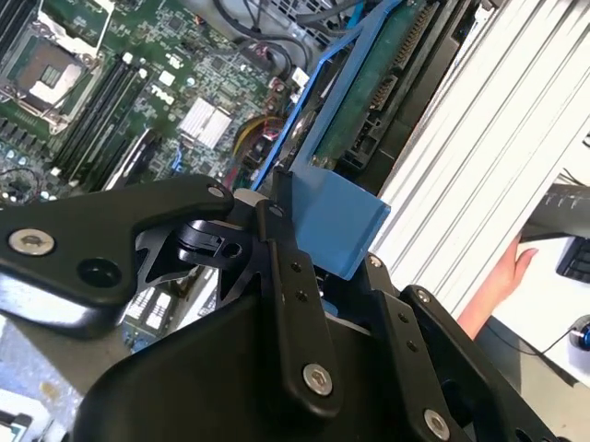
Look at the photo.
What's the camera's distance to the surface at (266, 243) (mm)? ~103 millimeters
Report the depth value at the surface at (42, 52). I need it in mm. ~376 millimeters
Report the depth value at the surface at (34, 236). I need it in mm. ~68 millimeters
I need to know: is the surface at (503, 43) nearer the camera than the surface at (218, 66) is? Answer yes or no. no
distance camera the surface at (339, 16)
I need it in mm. ~353 millimeters
